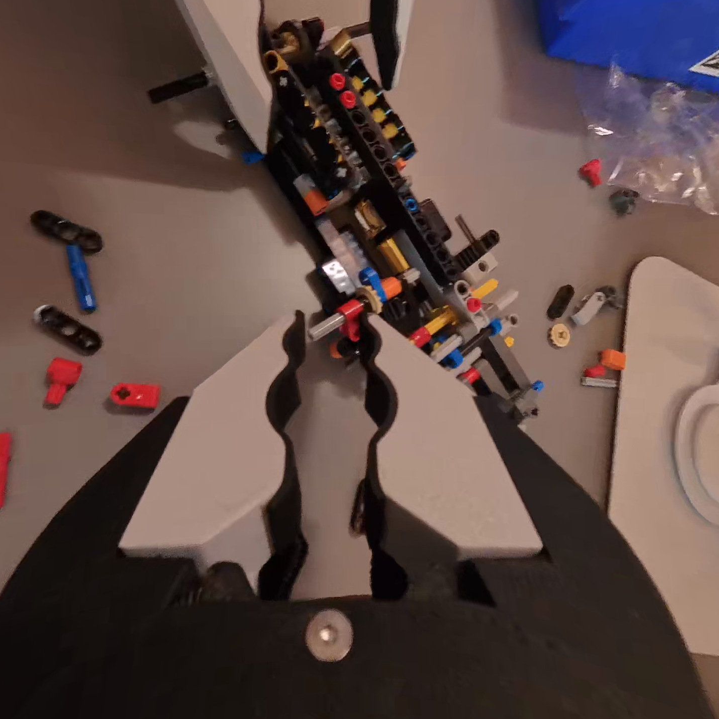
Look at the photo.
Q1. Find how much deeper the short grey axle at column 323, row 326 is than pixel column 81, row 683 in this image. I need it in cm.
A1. about 10.9 centimetres

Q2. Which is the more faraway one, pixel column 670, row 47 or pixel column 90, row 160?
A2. pixel column 670, row 47

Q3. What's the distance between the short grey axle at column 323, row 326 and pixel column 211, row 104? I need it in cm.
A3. about 11.4 centimetres

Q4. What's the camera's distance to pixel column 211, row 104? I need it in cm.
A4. about 17.3 centimetres

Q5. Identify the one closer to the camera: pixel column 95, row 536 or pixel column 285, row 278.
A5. pixel column 95, row 536

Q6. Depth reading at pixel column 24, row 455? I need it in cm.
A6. about 13.1 centimetres

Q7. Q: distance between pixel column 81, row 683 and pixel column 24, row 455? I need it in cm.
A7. about 12.2 centimetres

